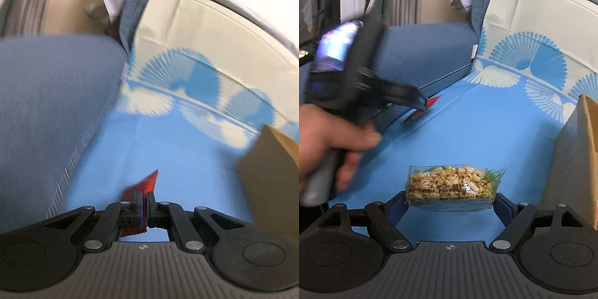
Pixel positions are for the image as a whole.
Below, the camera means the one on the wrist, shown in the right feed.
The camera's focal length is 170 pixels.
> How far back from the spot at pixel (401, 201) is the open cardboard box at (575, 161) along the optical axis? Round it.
Around 5 cm deeper.
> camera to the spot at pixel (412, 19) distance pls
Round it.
It's roughly 73 cm from the lens.
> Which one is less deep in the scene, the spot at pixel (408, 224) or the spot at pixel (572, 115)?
The spot at pixel (408, 224), I think.
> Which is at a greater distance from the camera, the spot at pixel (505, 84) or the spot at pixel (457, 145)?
The farther one is the spot at pixel (505, 84).
